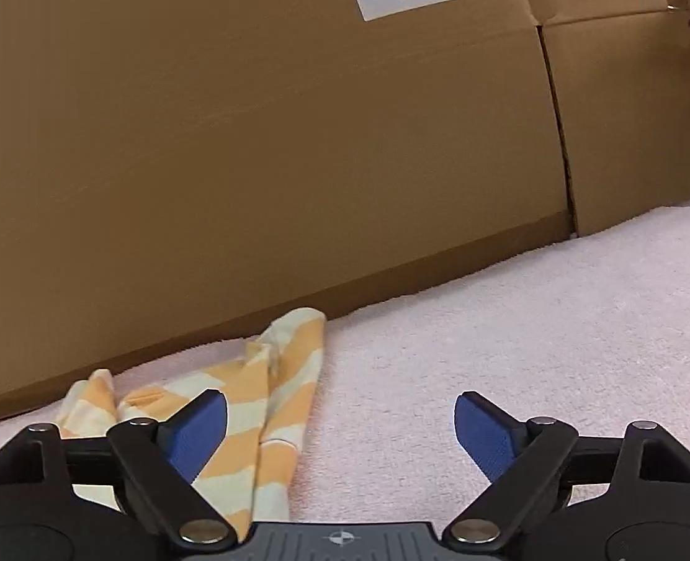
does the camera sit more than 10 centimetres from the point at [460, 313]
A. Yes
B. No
A
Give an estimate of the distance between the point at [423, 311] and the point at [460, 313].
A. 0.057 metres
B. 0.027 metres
B
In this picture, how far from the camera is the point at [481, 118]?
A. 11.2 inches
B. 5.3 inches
A
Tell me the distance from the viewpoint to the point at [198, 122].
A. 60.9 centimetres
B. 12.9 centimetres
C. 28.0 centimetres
C
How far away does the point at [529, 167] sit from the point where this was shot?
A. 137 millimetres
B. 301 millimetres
B
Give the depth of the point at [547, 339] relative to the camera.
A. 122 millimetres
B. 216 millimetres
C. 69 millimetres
B
